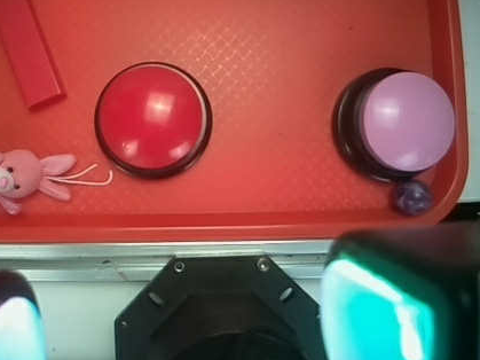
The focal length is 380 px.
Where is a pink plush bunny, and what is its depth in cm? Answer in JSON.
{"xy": [5, 178], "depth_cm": 26.7}
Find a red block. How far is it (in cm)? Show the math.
Location: (25, 48)
Edge pixels: (7, 55), (46, 41)
Apparent span = sqrt((46 - 7)**2 + (55 - 41)**2) = 41 px
True span ~ 3.2 cm
Depth = focal length * true span / apparent span = 380 * 3.2 / 41 = 29.7 cm
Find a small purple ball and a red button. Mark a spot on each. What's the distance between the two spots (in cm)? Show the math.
Small purple ball: pixel (411, 198), depth ~ 27.2 cm
Red button: pixel (152, 119), depth ~ 26.0 cm
Offset in the image plane ~ 19.7 cm
Depth offset = 27.2 - 26.0 = 1.2 cm
Straight-line distance = sqrt(offset in the image plane**2 + depth offset**2) = sqrt(19.7**2 + 1.2**2) = 19.7 cm
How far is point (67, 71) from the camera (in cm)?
29.0
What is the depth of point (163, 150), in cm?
26.6
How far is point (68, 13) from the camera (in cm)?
29.1
